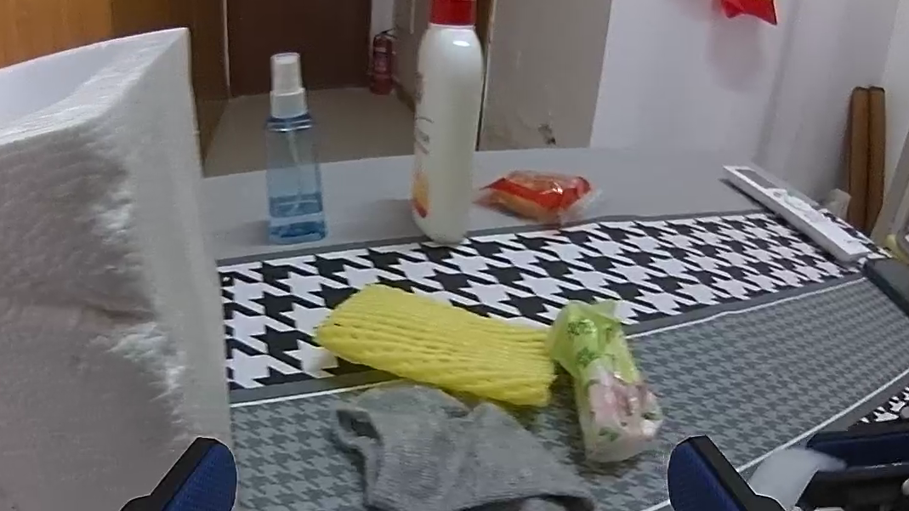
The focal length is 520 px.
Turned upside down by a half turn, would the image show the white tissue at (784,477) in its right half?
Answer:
No.
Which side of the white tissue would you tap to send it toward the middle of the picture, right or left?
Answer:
Right.
